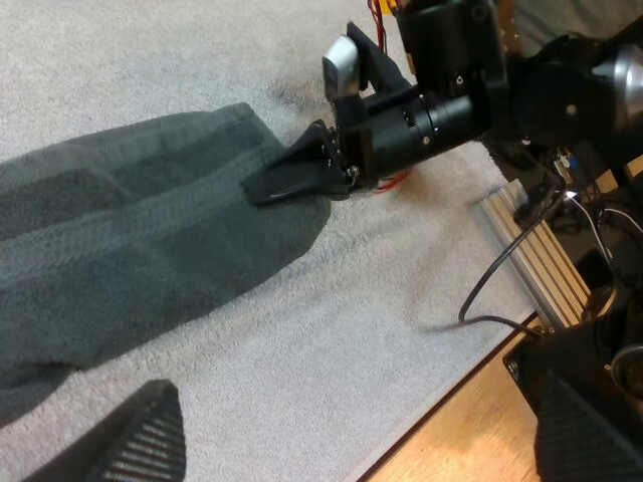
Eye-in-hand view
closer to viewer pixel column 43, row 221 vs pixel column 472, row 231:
pixel column 43, row 221
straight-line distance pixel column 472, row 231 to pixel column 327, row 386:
25 centimetres
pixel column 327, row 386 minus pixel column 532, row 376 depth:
-10 centimetres
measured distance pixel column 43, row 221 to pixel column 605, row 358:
41 centimetres
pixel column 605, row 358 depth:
47 centimetres
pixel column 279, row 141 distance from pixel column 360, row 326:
17 centimetres
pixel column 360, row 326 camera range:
49 centimetres
